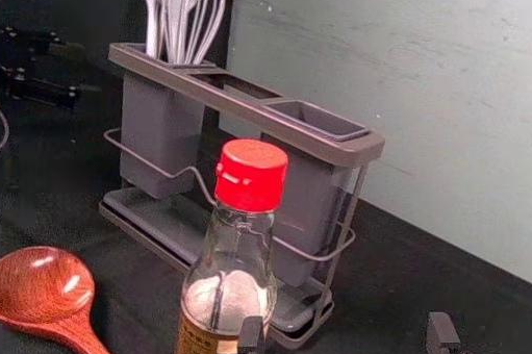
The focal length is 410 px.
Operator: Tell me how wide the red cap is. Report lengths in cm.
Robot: approx. 2.8 cm
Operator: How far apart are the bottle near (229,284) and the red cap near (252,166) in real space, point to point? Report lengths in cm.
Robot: approx. 5.8 cm
